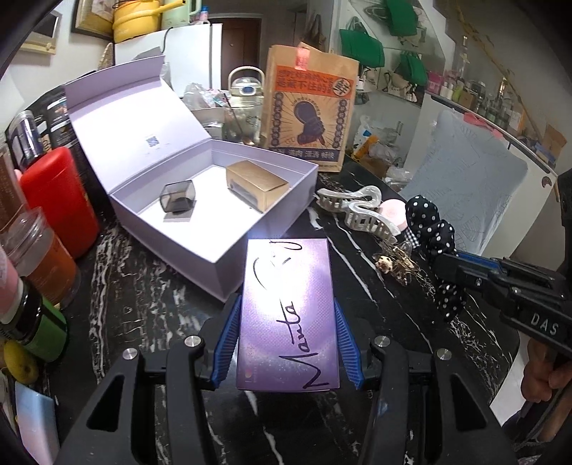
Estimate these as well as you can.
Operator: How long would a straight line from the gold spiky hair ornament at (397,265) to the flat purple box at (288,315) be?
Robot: ~17.6 cm
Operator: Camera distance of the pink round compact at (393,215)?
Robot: ~28.0 cm
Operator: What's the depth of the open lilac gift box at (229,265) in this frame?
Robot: ~18.9 cm
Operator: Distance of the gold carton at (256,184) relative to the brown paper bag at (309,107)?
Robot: ~17.5 cm
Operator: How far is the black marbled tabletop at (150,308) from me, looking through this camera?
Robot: ~19.1 cm
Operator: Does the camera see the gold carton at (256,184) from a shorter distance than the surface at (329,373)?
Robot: no
